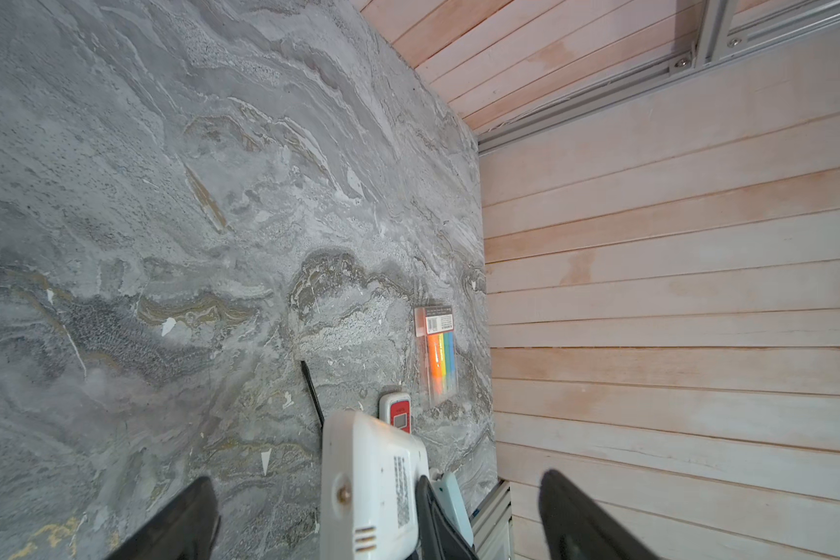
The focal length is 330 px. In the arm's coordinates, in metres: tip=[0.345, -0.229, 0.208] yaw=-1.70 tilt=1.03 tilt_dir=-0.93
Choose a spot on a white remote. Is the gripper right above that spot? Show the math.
White remote: at (369, 489)
Going straight down, the gripper lands at: (140, 423)
Error right in the picture: about 0.022 m
Error up in the picture: about -0.008 m
Picture right, in the arm's axes = (cos(yaw), sin(yaw)) = (cos(-1.70), sin(-1.70)) = (-0.129, -0.992)
Picture up, in the arm's axes = (-sin(yaw), cos(yaw)) = (0.992, -0.129)
Move = error right * picture right + error up * picture up = 0.022 * (-0.129, -0.992) + (-0.008) * (0.992, -0.129) = (-0.011, -0.021) m
Goal = tip + move = (0.345, -0.229) + (-0.011, -0.021) = (0.334, -0.250) m
Distance to move = sqrt((-0.011)^2 + (-0.021)^2) = 0.024 m
Lined up (within 0.02 m)? 0.024 >= 0.02, so no
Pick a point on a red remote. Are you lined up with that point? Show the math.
Red remote: at (396, 410)
Going straight down, the gripper lands at: (140, 423)
Error right in the picture: about 0.262 m
Error up in the picture: about -0.014 m (measured in the arm's xy plane; from this camera angle, the point appears above the landing spot)
Picture right, in the arm's axes = (cos(yaw), sin(yaw)) = (cos(-1.70), sin(-1.70)) = (-0.129, -0.992)
Picture up, in the arm's axes = (-sin(yaw), cos(yaw)) = (0.992, -0.129)
Move = error right * picture right + error up * picture up = 0.262 * (-0.129, -0.992) + (-0.014) * (0.992, -0.129) = (-0.048, -0.258) m
Goal = tip + move = (0.345, -0.229) + (-0.048, -0.258) = (0.297, -0.487) m
Distance to move = sqrt((-0.048)^2 + (-0.258)^2) = 0.262 m
Lined up (within 0.02 m)? 0.262 >= 0.02, so no
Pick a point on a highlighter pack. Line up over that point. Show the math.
Highlighter pack: at (440, 351)
Going straight down, the gripper lands at: (140, 423)
Error right in the picture: about 0.374 m
Error up in the picture: about 0.056 m
Picture right, in the arm's axes = (cos(yaw), sin(yaw)) = (cos(-1.70), sin(-1.70)) = (-0.129, -0.992)
Picture up, in the arm's axes = (-sin(yaw), cos(yaw)) = (0.992, -0.129)
Move = error right * picture right + error up * picture up = 0.374 * (-0.129, -0.992) + 0.056 * (0.992, -0.129) = (0.007, -0.378) m
Goal = tip + move = (0.345, -0.229) + (0.007, -0.378) = (0.352, -0.607) m
Distance to move = sqrt(0.007^2 + (-0.378)^2) = 0.378 m
Already lined up (within 0.02 m)? 0.378 >= 0.02, so no
